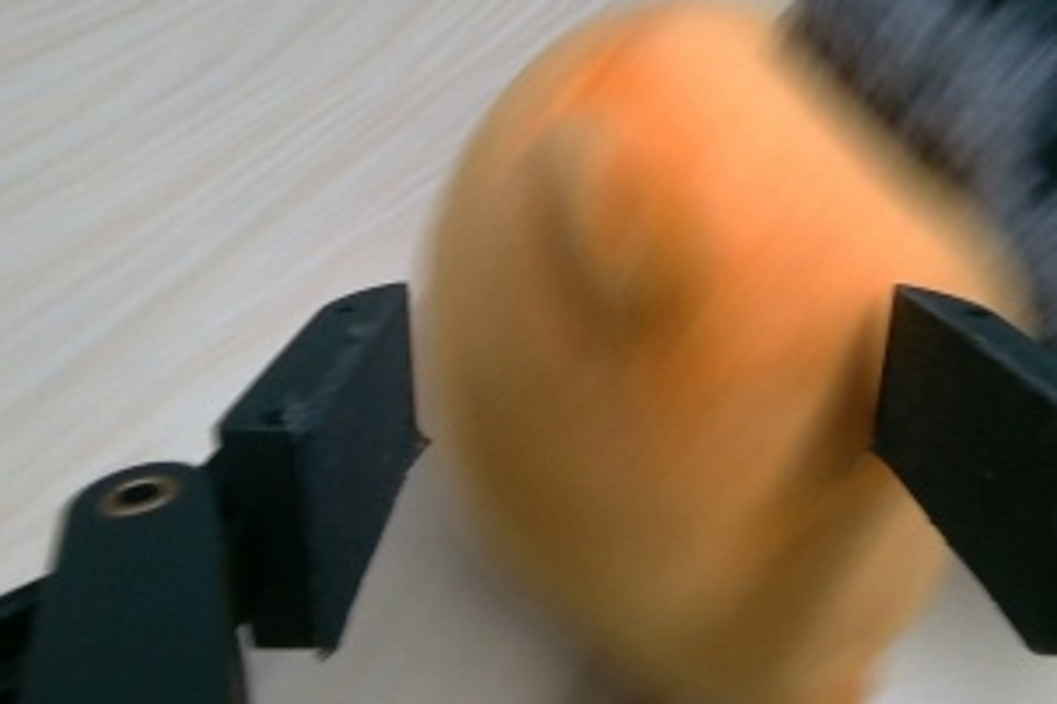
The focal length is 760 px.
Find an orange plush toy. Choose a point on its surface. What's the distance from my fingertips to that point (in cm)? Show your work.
Where the fingertips would meet: at (645, 334), depth ≈ 11.4 cm
Orange plush toy: at (691, 215), depth ≈ 10.9 cm
Forward = object depth − fingertip depth = 10.9 − 11.4 = -0.5 cm
Right of the fingertips ≈ 0.6 cm
Down from the fingertips ≈ -1.7 cm
Total distance = √(forward² + right² + down²) = √((-0.5)² + 0.6² + (-1.7)²) = 1.9 cm
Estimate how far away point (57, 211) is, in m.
0.219
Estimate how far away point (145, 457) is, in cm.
17.3
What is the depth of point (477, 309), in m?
0.105
